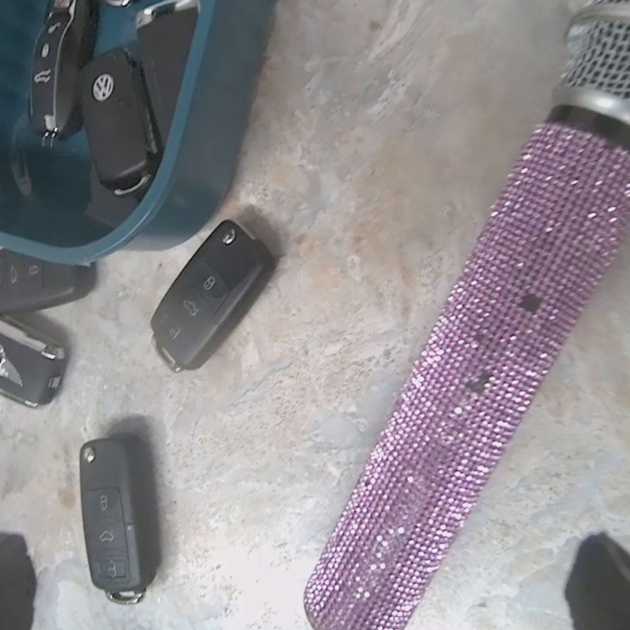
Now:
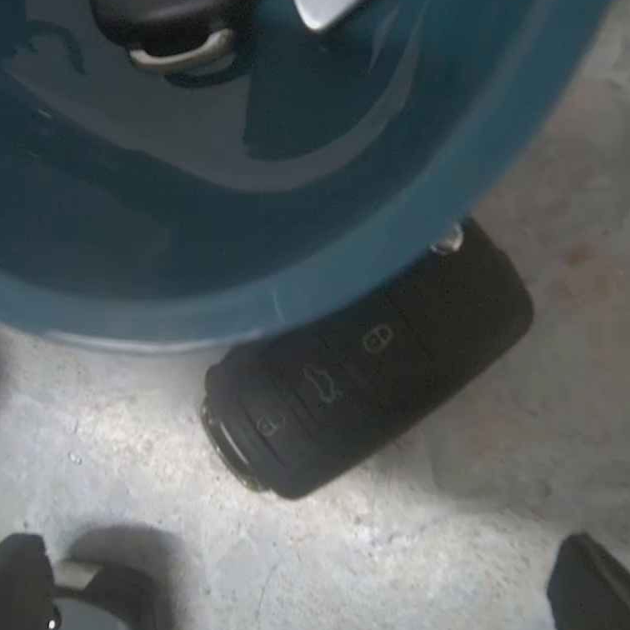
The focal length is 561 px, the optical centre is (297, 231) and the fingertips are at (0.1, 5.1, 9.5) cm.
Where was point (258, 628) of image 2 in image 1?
[192, 458]
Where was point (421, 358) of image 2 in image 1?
[227, 286]
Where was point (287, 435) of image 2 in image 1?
[182, 335]
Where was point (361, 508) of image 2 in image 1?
[231, 381]
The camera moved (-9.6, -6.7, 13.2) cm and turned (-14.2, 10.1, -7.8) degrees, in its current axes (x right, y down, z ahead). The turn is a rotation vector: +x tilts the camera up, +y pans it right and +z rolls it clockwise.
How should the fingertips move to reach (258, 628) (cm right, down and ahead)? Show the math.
Match in image 1: (192, 458)
Lens distortion: small
With the camera's turn undone = (192, 458) rotated by (14.2, -10.1, 7.8) degrees = (74, 293)
Parallax in y = 293 - 628 = -335 px
Pixels from centre = 293 - 231 = 62 px
Depth = (focal length * move down - pixels from centre * move ahead) / parallax = (561 * (-6.7) - 62 * 13.2) / (-335) = (-3758.7 - 818.4) / (-335) = -4577.1 / (-335) = 13.7 cm
Right of the camera: about -0.9 cm
Down from the camera: about 9.0 cm
Offset = (right, down, depth) - fingertips = (-0.9, 9.0, 13.7) - (0.1, 5.1, 9.5) = (-1.0, 3.9, 4.2) cm
Between the fingers? no
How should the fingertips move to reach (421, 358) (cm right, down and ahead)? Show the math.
Match in image 1: (227, 286)
Lens distortion: small
With the camera's turn undone = (227, 286) rotated by (14.2, -10.1, 7.8) degrees = (124, 128)
Parallax in x = 124 - 421 = -297 px
Pixels from centre = 124 - 297 = -173 px
Depth = (focal length * move right - pixels from centre * move ahead) / parallax = (561 * (-9.6) - (-173) * 13.2) / (-297) = (-5385.6 - (-2283.6)) / (-297) = -3102 / (-297) = 10.4 cm
Right of the camera: about 2.3 cm
Down from the camera: about 2.2 cm
Offset = (right, down, depth) - fingertips = (2.3, 2.2, 10.4) - (0.1, 5.1, 9.5) = (2.2, -2.9, 0.9) cm
Between the fingers? no
